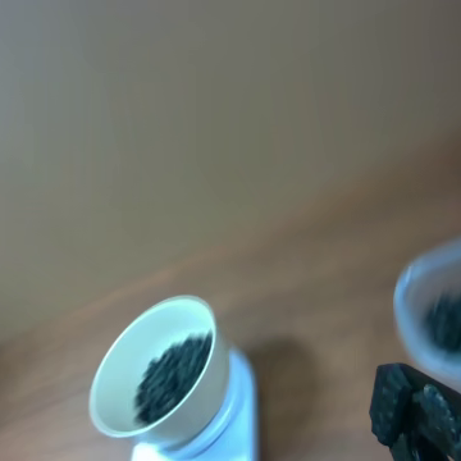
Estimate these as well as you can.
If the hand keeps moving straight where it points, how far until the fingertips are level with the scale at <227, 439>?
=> Around 21.9 centimeters forward.
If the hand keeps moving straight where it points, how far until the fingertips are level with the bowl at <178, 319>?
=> Around 35.0 centimeters forward.
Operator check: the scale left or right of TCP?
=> My answer: right.
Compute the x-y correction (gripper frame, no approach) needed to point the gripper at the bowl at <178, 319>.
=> It's 0.9 centimeters left and 24.3 centimeters down in the gripper's frame.
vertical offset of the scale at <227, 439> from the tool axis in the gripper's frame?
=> Move the gripper 29.3 centimeters down.
